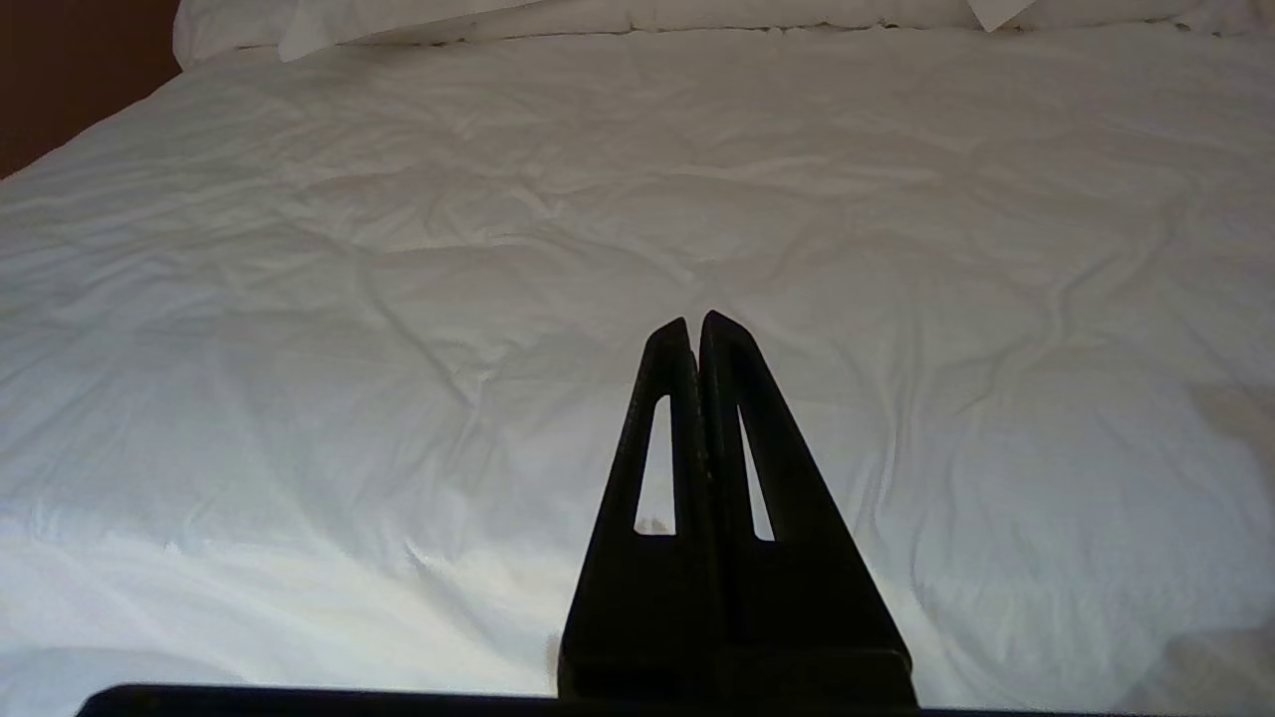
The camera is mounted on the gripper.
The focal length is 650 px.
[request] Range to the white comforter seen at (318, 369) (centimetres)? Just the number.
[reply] 49.1
